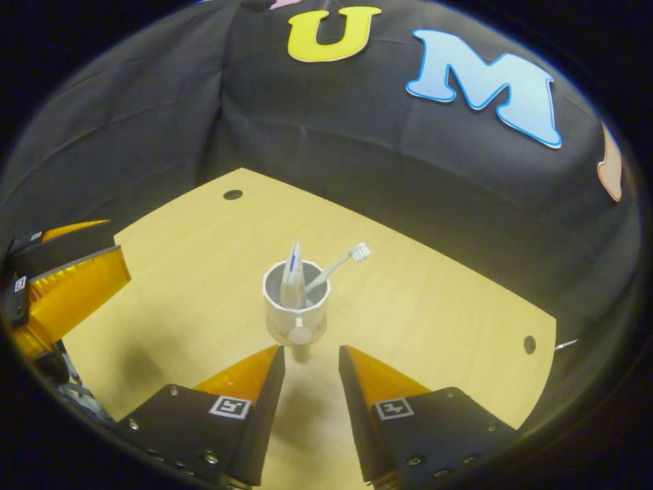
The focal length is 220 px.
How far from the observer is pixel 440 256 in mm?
454

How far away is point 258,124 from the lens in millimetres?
631

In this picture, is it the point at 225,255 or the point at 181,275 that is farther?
the point at 225,255

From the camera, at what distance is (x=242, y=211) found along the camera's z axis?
20.15 inches

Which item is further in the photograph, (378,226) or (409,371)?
(378,226)

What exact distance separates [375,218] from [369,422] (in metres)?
0.572

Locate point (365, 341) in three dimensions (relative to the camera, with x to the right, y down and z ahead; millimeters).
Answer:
(58, 153, 289)

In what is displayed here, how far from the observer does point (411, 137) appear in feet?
1.379

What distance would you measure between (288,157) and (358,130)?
26.1 centimetres

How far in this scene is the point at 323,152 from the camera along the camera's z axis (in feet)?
1.937

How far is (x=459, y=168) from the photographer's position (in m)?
0.385

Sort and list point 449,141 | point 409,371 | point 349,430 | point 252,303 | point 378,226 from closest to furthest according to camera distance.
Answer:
point 349,430
point 409,371
point 252,303
point 449,141
point 378,226

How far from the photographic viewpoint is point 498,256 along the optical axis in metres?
0.415

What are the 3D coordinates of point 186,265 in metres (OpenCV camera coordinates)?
(-0.265, 0.037, 0.364)

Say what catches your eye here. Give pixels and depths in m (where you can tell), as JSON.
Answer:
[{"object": "desk", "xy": [439, 327], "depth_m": 0.311}, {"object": "cup", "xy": [296, 306]}, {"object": "toothpaste", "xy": [292, 275]}, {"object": "toothbrush", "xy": [335, 266]}]

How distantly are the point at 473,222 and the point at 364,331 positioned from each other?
36.1 cm

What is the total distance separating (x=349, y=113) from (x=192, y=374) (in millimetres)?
681

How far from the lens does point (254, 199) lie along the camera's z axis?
0.561 meters
